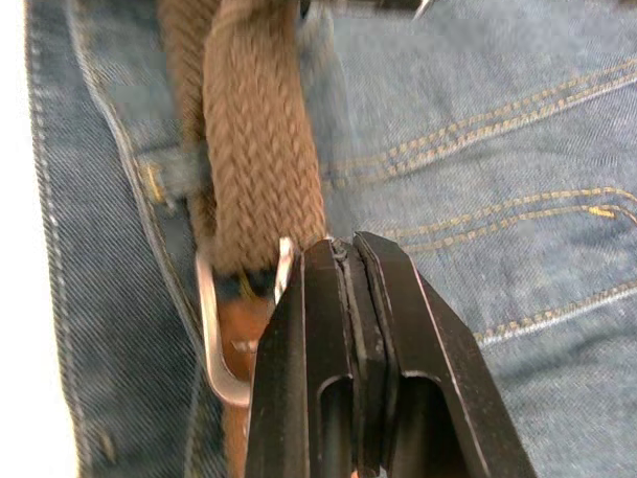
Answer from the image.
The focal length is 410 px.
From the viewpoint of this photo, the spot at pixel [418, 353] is 2.4 inches away.
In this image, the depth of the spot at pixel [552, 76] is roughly 6.8 inches.
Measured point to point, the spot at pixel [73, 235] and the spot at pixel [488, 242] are 5.3 inches apart.
